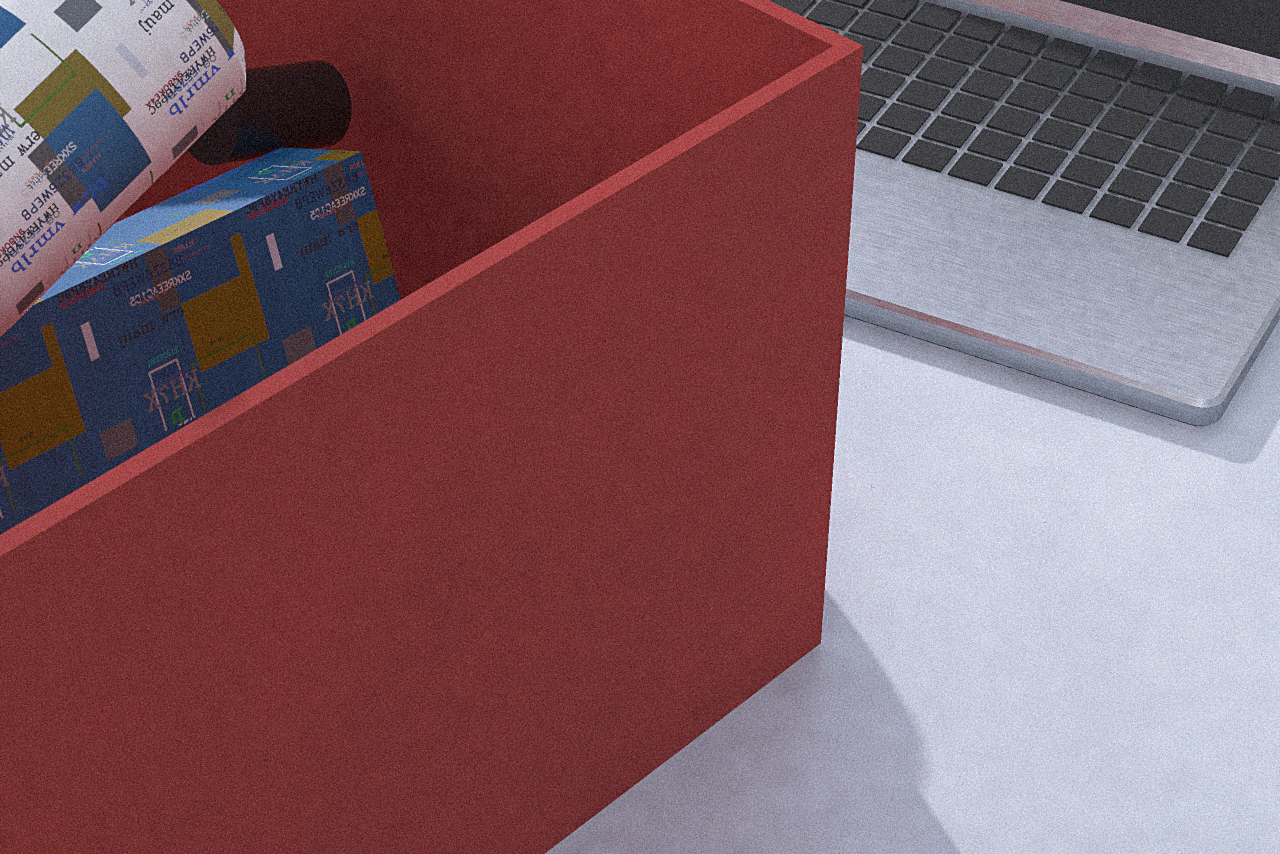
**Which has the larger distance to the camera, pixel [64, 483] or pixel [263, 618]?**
pixel [64, 483]

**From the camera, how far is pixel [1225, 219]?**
1093 millimetres

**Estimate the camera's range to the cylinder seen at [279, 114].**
905 millimetres

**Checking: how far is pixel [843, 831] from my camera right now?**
869 millimetres

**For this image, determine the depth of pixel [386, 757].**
775 millimetres

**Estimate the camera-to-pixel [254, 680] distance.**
717 millimetres

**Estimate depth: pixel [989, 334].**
1039 millimetres

